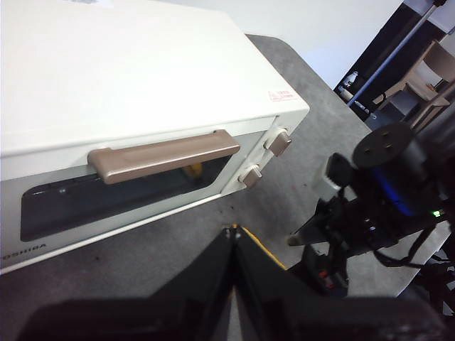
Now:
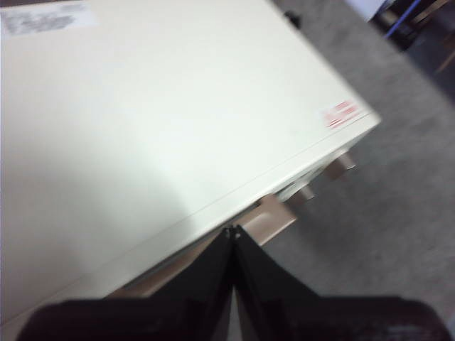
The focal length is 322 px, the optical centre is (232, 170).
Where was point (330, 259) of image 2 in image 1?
[278, 244]
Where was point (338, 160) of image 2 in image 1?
[280, 135]
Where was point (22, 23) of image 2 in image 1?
out of view
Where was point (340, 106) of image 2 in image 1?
[282, 92]
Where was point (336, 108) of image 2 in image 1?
[279, 92]
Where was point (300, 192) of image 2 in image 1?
[251, 171]
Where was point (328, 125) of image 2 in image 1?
[272, 99]
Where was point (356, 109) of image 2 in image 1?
[293, 96]
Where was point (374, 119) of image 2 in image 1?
[306, 105]
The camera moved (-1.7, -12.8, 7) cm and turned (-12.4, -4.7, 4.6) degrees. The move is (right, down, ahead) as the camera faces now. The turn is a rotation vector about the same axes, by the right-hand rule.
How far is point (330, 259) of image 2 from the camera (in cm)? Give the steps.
Match in image 1: (278, 244)
Lens distortion: small
With the camera's turn undone = (278, 244) rotated by (12.4, 4.7, -4.6) degrees = (307, 169)
Shift in y = 169 - 259 = -90 px
Pixels from centre = 169 - 170 = -1 px
Depth = (focal length × move down - pixels from centre × move ahead) / shift = (322 × (-12.8) - (-1) × 7) / (-90) = (-4121.6 - (-7)) / (-90) = -4114.6 / (-90) = 45.7 cm
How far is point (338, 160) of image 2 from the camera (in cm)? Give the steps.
Match in image 1: (280, 135)
Lens distortion: small
With the camera's turn undone = (280, 135) rotated by (12.4, 4.7, -4.6) degrees = (305, 55)
Shift in y = 55 - 160 = -105 px
Pixels from centre = 55 - 170 = -115 px
Depth = (focal length × move down - pixels from centre × move ahead) / shift = (322 × (-12.8) - (-115) × 7) / (-105) = (-4121.6 - (-805)) / (-105) = -3316.6 / (-105) = 31.6 cm
